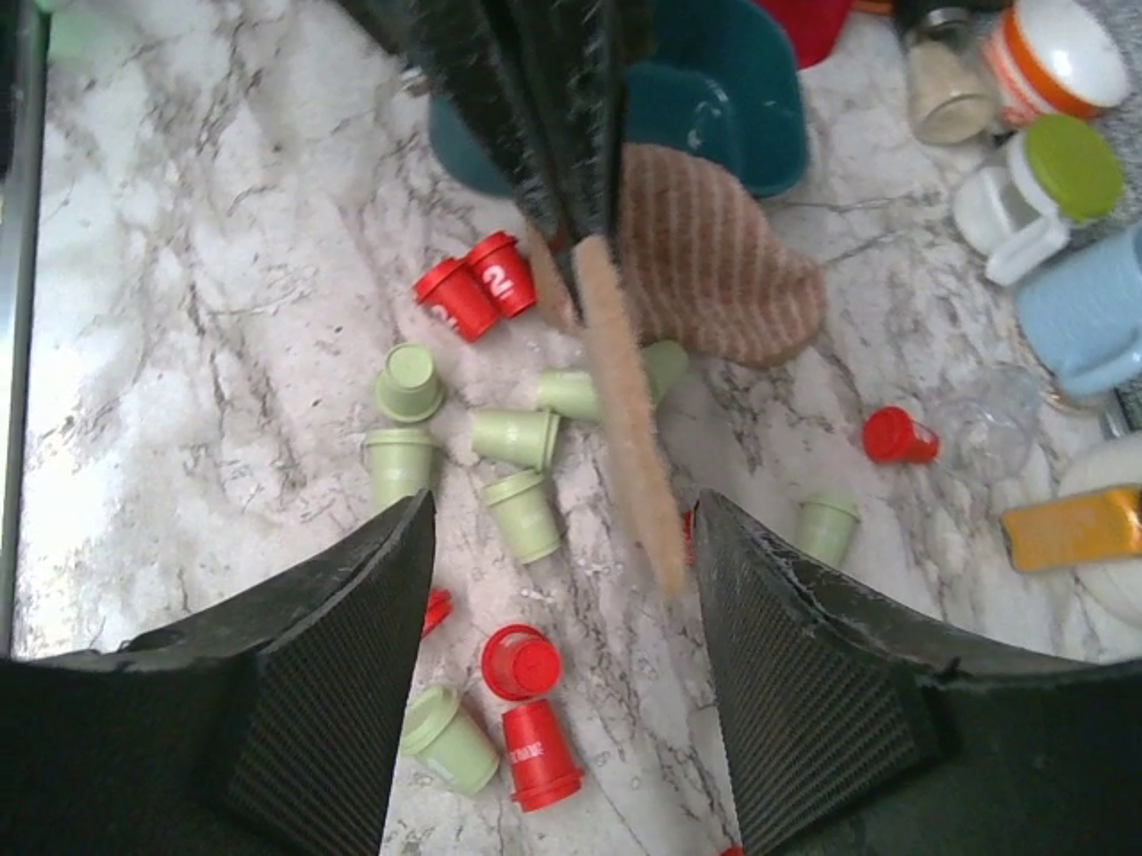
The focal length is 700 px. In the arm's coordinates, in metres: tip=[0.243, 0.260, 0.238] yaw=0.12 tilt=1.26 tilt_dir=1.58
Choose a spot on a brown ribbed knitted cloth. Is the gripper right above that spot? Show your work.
Brown ribbed knitted cloth: at (714, 268)
Where the gripper would land: (423, 620)
Error right in the picture ≈ 0.151 m
Error up in the picture ≈ 0.204 m
Picture right, in the arm's axes = (cos(yaw), sin(yaw)) = (cos(0.12), sin(0.12)) = (0.993, 0.120)
Picture up, in the arm's axes = (-sin(yaw), cos(yaw)) = (-0.120, 0.993)
Move = error right × picture right + error up × picture up = 0.151 × (0.993, 0.120) + 0.204 × (-0.120, 0.993) = (0.125, 0.221) m
New position = tip + move = (0.243, 0.260) + (0.125, 0.221) = (0.368, 0.481) m
Distance to move = √(0.125² + 0.221²) = 0.254 m
Lined up (within 0.02 m)? 0.254 ≥ 0.02, so no
